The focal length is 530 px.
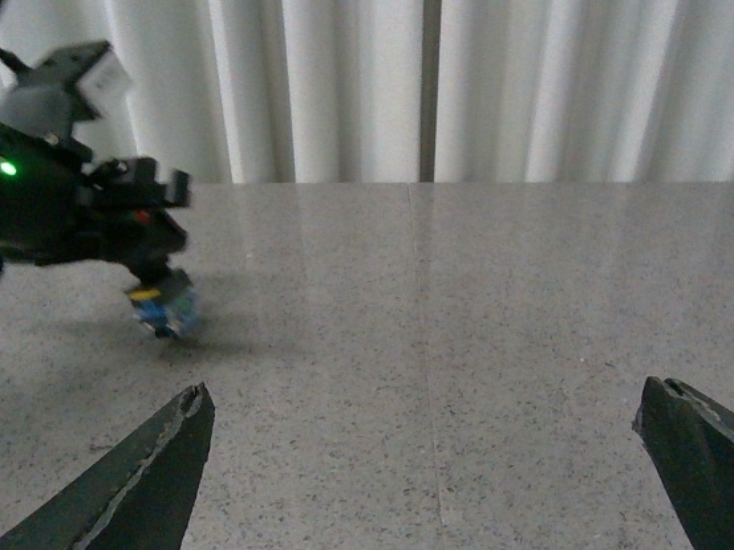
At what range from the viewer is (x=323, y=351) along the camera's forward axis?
0.368 metres

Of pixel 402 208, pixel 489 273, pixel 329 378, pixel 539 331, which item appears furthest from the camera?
pixel 402 208

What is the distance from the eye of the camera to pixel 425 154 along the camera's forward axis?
681 mm

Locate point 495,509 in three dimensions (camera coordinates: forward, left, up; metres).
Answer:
(0.259, -0.064, -0.116)

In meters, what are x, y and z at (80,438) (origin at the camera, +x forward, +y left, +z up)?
(0.304, 0.166, -0.095)

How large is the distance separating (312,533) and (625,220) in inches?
18.08

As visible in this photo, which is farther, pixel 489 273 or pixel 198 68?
pixel 198 68

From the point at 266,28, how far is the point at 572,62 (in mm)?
359

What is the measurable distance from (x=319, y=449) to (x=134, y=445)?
8.93 inches

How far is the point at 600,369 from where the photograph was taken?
34.7 centimetres

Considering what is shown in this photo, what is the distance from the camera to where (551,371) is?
1.135 feet

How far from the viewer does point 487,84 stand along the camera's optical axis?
636 millimetres

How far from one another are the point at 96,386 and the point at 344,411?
0.165 metres

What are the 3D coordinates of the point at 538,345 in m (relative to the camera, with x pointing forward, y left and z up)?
(0.370, -0.120, -0.049)

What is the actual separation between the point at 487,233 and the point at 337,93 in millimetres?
268

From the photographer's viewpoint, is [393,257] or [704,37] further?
[704,37]

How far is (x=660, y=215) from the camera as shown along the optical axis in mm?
563

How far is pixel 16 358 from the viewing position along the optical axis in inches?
14.48

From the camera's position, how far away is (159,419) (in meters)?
0.084

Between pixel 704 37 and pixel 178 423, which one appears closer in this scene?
pixel 178 423

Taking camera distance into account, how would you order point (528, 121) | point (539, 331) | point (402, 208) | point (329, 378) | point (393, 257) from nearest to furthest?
point (329, 378) → point (539, 331) → point (393, 257) → point (402, 208) → point (528, 121)

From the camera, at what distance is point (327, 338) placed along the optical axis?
0.382 meters

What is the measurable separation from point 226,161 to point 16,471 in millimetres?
497
